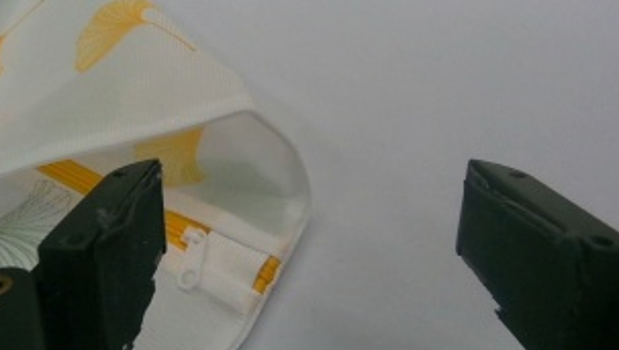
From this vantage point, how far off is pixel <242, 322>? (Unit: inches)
Somewhere near 5.6 in.
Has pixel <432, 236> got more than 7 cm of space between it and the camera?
Yes
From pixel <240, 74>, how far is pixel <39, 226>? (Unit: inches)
It comes to 4.3 in.
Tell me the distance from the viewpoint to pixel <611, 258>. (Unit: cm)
Roughly 6.7 cm from the viewpoint.
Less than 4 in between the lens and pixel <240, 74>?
No
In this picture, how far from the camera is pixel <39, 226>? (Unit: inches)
The depth is 6.4 in.
